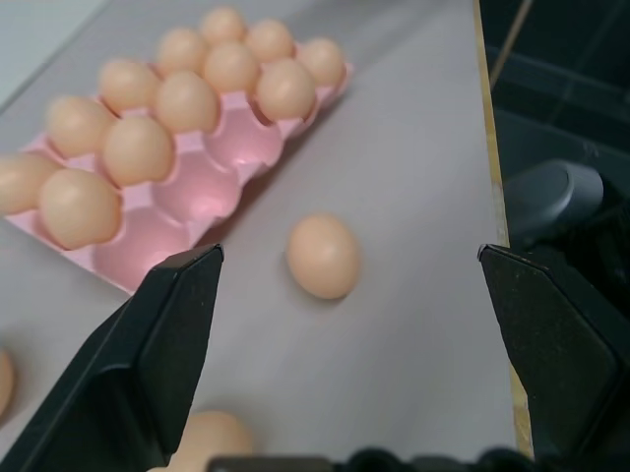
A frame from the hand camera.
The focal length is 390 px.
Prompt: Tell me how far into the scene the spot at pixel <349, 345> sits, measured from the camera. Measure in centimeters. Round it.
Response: about 20 centimeters

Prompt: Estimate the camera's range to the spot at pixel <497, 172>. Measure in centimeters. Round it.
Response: about 27 centimeters

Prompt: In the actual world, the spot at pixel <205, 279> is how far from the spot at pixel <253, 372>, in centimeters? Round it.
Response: about 12 centimeters

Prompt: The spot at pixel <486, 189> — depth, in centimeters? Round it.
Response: about 26 centimeters

